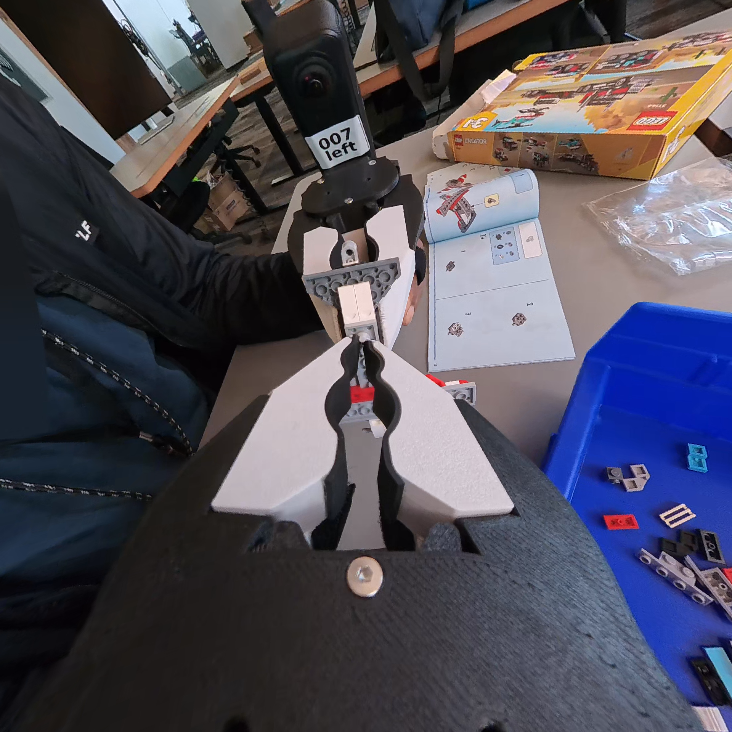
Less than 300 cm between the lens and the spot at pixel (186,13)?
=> No.
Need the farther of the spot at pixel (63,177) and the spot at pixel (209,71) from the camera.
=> spot at pixel (209,71)
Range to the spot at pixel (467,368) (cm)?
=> 29.6
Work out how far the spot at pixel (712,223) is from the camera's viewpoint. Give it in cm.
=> 27.3
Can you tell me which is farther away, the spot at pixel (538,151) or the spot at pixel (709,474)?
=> spot at pixel (538,151)
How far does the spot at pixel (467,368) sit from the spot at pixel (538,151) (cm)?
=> 31.0
